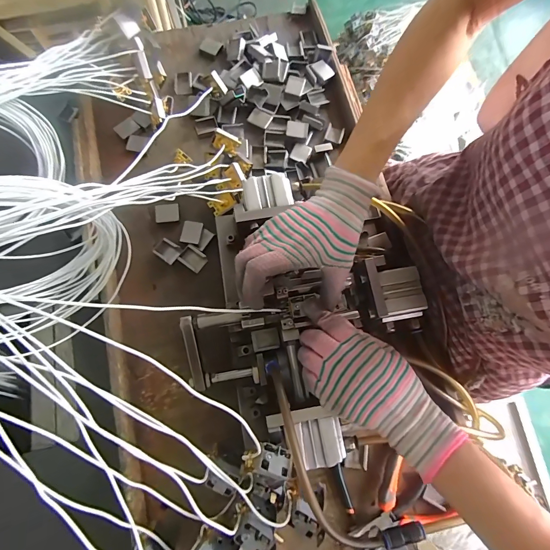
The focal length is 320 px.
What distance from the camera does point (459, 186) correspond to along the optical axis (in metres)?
0.34

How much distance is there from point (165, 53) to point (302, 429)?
588 mm

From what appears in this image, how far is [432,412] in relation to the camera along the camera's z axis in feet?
0.93

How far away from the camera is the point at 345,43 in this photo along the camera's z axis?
1.21 m

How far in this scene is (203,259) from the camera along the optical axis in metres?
0.43

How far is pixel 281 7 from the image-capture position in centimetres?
152.7

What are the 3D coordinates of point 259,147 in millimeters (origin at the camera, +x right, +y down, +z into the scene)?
(-23, -191, 476)

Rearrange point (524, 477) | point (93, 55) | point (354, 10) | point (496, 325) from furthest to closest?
point (354, 10)
point (524, 477)
point (93, 55)
point (496, 325)

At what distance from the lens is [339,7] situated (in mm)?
1547

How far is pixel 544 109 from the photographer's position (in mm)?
200

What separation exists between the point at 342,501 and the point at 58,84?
2.018 ft

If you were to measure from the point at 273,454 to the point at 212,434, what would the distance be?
0.12 metres

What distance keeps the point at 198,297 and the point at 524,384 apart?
0.40 metres

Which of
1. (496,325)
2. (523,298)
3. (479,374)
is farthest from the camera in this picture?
(479,374)

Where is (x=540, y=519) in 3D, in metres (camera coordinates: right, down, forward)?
(0.197, 0.182, 0.235)

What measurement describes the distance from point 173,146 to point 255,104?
14.0 centimetres

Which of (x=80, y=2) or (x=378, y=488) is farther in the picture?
(x=80, y=2)

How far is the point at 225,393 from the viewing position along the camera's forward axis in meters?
0.41

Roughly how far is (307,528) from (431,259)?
0.31 m

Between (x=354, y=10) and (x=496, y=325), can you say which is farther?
(x=354, y=10)

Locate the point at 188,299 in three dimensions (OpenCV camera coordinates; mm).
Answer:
(-117, 33, 428)

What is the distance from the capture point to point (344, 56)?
40.56 inches

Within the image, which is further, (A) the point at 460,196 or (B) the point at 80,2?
(B) the point at 80,2
